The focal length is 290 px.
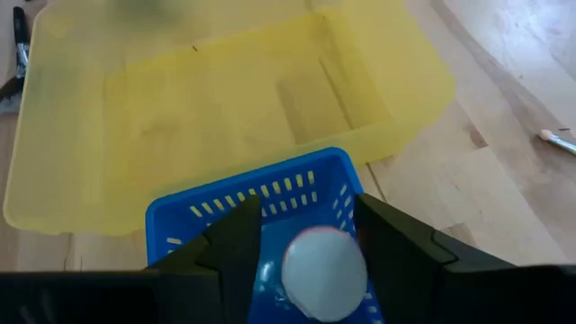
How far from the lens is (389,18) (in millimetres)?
201

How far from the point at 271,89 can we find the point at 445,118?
141mm

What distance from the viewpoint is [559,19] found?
0.820 ft

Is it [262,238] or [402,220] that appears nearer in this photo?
[402,220]

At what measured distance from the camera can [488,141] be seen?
0.694ft

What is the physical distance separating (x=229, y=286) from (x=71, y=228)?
0.539 feet

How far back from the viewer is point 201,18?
266 millimetres

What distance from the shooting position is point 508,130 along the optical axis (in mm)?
214

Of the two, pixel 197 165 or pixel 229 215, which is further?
pixel 197 165

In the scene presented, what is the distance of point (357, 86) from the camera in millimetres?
243

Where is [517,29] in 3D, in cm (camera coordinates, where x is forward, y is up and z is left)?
(25.1, 11.3, -19.9)

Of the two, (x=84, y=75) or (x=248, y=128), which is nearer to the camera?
(x=248, y=128)

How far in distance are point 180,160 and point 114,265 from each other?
3.40 inches

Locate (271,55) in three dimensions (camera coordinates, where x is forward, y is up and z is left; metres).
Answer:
(0.268, 0.095, 0.014)

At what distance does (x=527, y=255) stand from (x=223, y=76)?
0.259 meters

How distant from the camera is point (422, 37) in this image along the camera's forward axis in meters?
0.170

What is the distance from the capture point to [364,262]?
0.099m

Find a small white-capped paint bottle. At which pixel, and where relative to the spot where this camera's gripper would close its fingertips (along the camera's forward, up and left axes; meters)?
(325,269), offset (-0.017, -0.016, -0.002)
